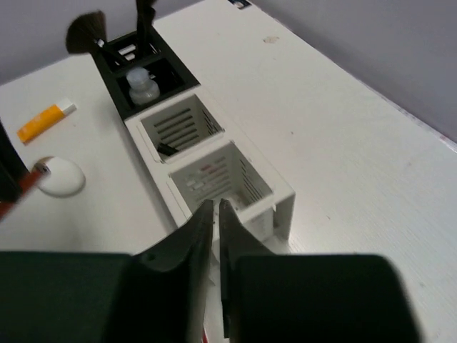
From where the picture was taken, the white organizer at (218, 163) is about 0.308m away.
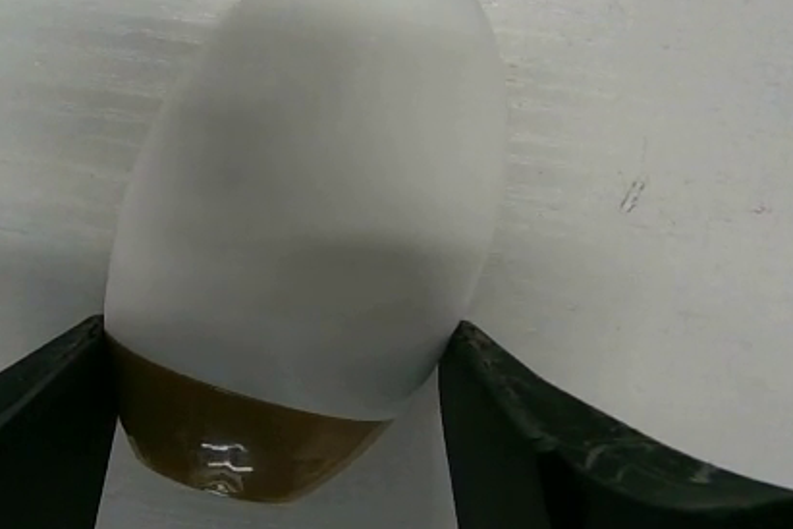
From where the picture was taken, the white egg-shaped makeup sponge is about 0.136m away.
